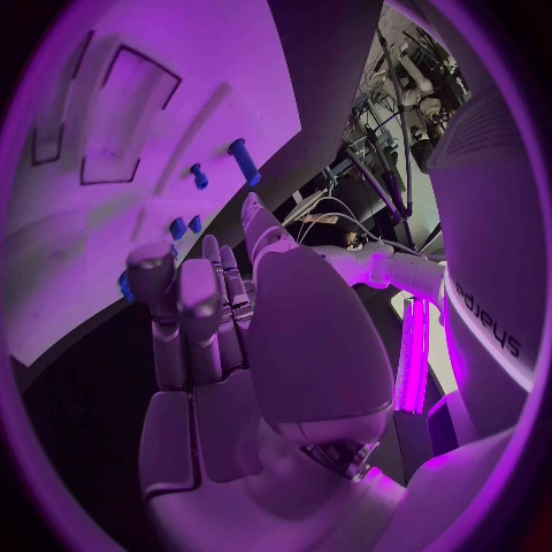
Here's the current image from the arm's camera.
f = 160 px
I'd like the distance from the camera to the spot at pixel column 239, row 193.
A. 7 centimetres
B. 59 centimetres
C. 29 centimetres
D. 14 centimetres
Answer:
C.
Depth of the spot at pixel column 330, row 146 from the viewer?
A. 70 centimetres
B. 37 centimetres
C. 20 centimetres
Answer:
B.
What distance separates the spot at pixel column 237, row 173 from the camera?
A. 10 centimetres
B. 21 centimetres
Answer:
B.
From where this photo was taken, how far away is the spot at pixel column 299, row 160?
A. 74 centimetres
B. 161 centimetres
C. 16 centimetres
D. 34 centimetres
Answer:
D.
How far off is the spot at pixel column 299, row 142 from whoever took this picture?
A. 44 centimetres
B. 25 centimetres
Answer:
B.
Who's closer to the camera, the spot at pixel column 268, row 194 or the spot at pixel column 193, row 129?
A. the spot at pixel column 268, row 194
B. the spot at pixel column 193, row 129
Answer:
B.
